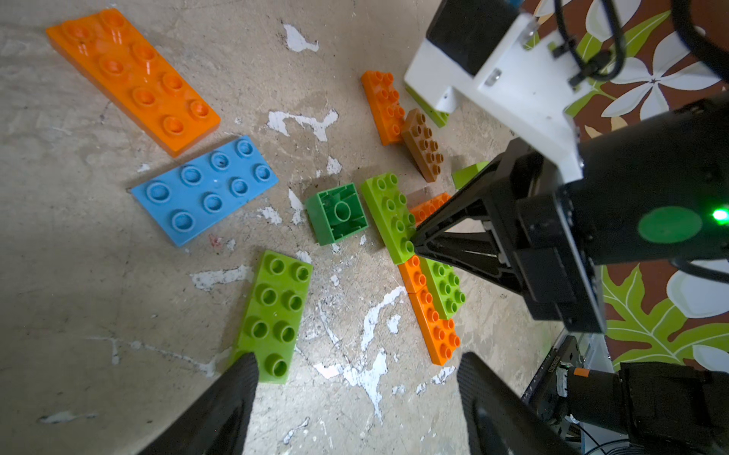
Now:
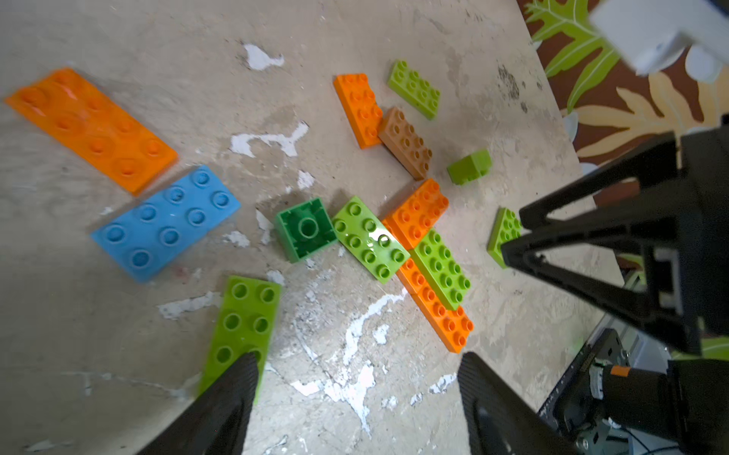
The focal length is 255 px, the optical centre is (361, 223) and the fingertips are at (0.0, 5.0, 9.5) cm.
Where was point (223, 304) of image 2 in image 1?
[257, 278]
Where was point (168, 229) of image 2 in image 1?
[211, 194]
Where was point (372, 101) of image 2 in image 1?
[396, 100]
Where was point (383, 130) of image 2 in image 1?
[406, 129]
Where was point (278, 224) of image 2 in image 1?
[313, 205]
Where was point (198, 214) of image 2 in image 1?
[240, 183]
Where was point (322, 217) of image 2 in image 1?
[354, 203]
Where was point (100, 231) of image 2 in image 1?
[144, 187]
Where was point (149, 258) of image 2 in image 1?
[192, 222]
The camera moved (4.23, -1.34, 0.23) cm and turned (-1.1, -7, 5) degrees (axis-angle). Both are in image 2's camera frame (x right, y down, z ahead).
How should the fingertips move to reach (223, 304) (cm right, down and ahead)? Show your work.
In image 1: (257, 278)
Lens distortion: small
With the camera's turn undone = (257, 278) rotated by (1.1, 7, -5) degrees = (297, 278)
Shift in x = 297 - 223 = 74 px
Pixels from centre = 297 - 361 = -64 px
Depth = (focal length × move right - pixels from centre × move ahead) / shift = (255 × 4.23 - (-64) × 0.23) / 74 = (1078.65 - (-14.72)) / 74 = 1093.37 / 74 = 14.8 cm
Right of the camera ≈ -8.0 cm
Down from the camera ≈ 4.3 cm
Offset = (right, down, depth) - fingertips = (-8.0, 4.3, 14.8) - (0.0, 5.0, 9.5) = (-8.0, -0.7, 5.3) cm
Would the fingertips close on that exact spot? no
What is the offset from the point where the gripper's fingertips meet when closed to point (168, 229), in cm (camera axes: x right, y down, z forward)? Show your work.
In image 1: (211, 194)
Lens distortion: small
With the camera's turn undone = (211, 194) rotated by (1.1, 7, -5) degrees = (248, 202)
Shift in x = 248 - 168 = 80 px
Pixels from centre = 248 - 361 = -113 px
Depth = (focal length × move right - pixels from centre × move ahead) / shift = (255 × 4.23 - (-113) × 0.23) / 80 = (1078.65 - (-25.99)) / 80 = 1104.64 / 80 = 13.8 cm
Right of the camera = (x - centre x) × depth / focal length = (168 - 361) × 13.8 / 255 = -10.4 cm
Down from the camera = (y - centre y) × depth / focal length = (229 - 223) × 13.8 / 255 = 0.3 cm
Offset = (right, down, depth) - fingertips = (-10.4, 0.3, 13.8) - (0.0, 5.0, 9.5) = (-10.4, -4.7, 4.3) cm
Would the fingertips close on that exact spot? no
